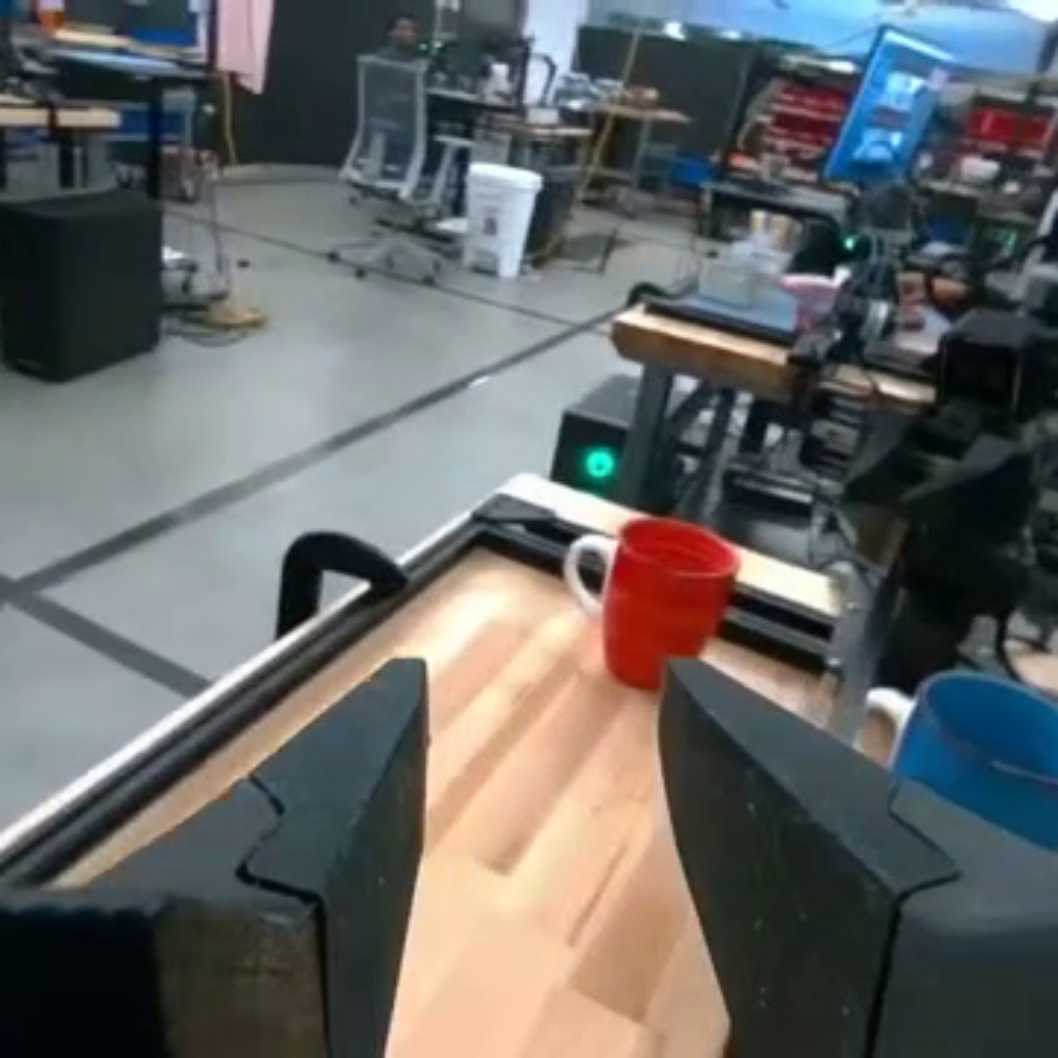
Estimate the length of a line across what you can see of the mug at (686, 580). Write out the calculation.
Actual size: about 10.6 cm
Edges: (601, 621), (736, 556)
Size in the image = sqrt((736 - 601)^2 + (621 - 556)^2) = 150 px
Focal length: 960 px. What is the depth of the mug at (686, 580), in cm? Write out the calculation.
Depth = focal length * actual size / size in the image = 960 * 10.6 / 150 = 67.8 cm
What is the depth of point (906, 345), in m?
1.703
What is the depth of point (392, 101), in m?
5.475
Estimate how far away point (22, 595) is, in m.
2.184
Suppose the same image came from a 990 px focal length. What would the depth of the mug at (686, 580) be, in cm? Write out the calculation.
Depth = focal length * actual size / size in the image = 990 * 10.6 / 150 = 70.0 cm
